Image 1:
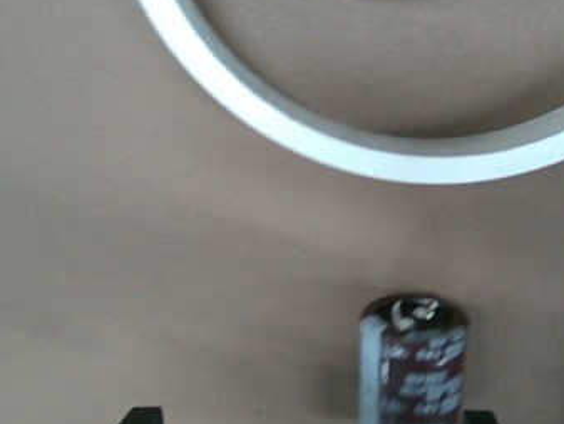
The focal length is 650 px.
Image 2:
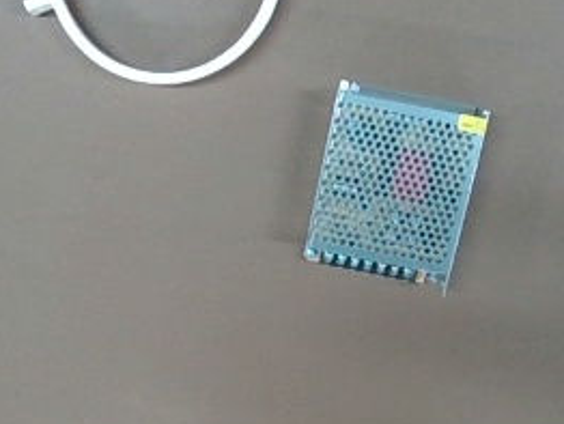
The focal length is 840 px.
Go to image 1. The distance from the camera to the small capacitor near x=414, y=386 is 0.172 meters.
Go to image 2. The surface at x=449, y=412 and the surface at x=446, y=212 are 0.165 meters apart.
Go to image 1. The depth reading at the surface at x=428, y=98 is 0.176 meters.
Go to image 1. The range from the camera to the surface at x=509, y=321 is 0.190 meters.
